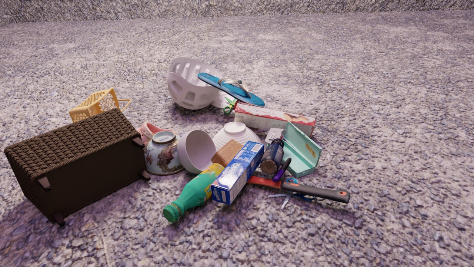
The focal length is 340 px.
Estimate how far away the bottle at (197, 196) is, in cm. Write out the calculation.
Edge pixels: (166, 218), (224, 167)
True span ≈ 20.7 cm
Span in pixels = √((224 − 166)² + (218 − 167)²) = 77 px
Depth = focal length × true span / span in pixels = 340 × 20.7 / 77 = 91.4 cm
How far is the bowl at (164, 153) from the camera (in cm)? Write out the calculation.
Edge pixels: (164, 130), (164, 175)
True span ≈ 14.2 cm
Span in pixels = 175 − 130 = 45 px
Depth = focal length × true span / span in pixels = 340 × 14.2 / 45 = 107.3 cm
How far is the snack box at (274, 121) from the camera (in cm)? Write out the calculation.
Edge pixels: (234, 112), (313, 129)
True span ≈ 27.8 cm
Span in pixels = √((313 − 234)² + (129 − 112)²) = 81 px
Depth = focal length × true span / span in pixels = 340 × 27.8 / 81 = 116.7 cm
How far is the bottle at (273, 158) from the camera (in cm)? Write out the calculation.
Edge pixels: (281, 139), (265, 173)
True span ≈ 11.1 cm
Span in pixels = √((281 − 265)² + (173 − 139)²) = 38 px
Depth = focal length × true span / span in pixels = 340 × 11.1 / 38 = 99.3 cm
